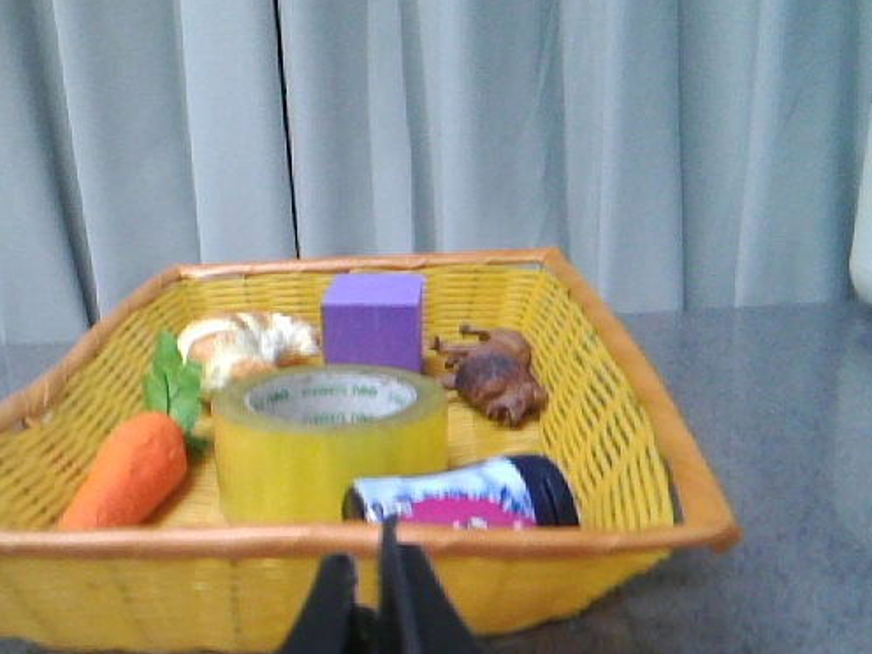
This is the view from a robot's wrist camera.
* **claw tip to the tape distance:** 0.241 m
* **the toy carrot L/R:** Left
